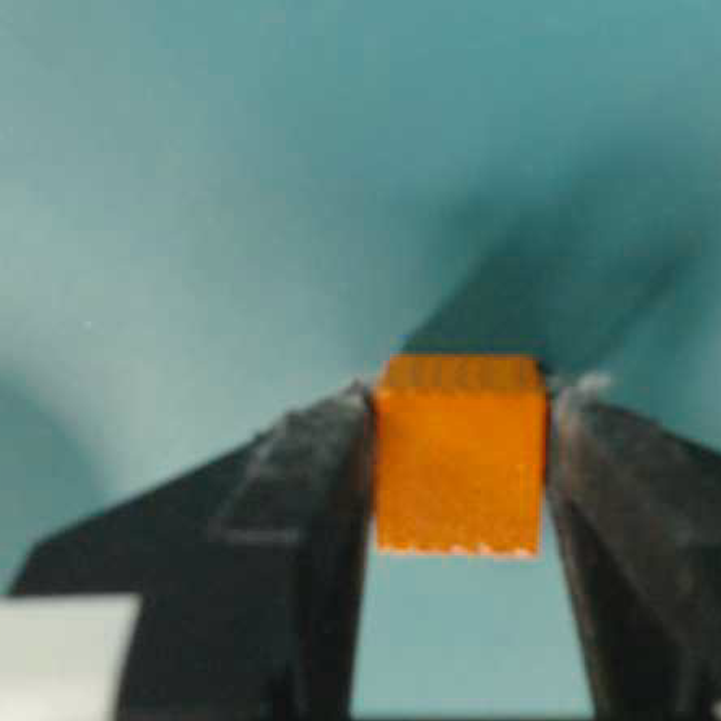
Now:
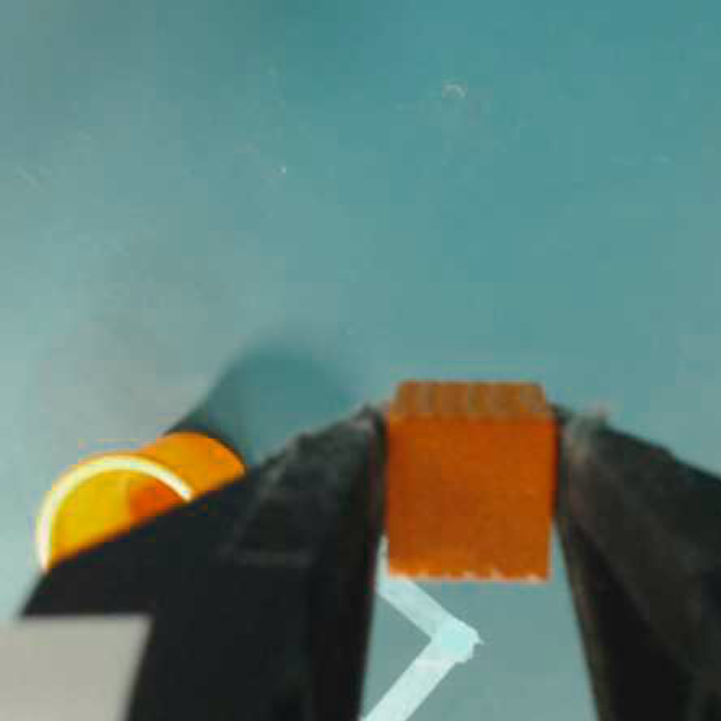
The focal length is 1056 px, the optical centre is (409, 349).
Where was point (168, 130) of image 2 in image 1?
out of view
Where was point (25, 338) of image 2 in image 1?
out of view
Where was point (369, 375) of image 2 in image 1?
hidden
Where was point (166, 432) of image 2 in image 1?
out of view
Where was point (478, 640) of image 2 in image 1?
out of view
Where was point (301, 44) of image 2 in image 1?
out of view
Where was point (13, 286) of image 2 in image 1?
out of view
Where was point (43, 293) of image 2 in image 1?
out of view
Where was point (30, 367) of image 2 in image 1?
out of view
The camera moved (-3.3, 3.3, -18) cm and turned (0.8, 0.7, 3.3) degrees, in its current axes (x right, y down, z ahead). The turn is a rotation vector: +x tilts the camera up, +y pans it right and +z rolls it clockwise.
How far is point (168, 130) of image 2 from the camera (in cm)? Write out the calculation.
Match in image 1: out of view, so can't triangulate
Estimated depth ≈ 31.1 cm
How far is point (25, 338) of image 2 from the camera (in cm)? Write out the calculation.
Match in image 1: out of view, so can't triangulate
Estimated depth ≈ 33.4 cm
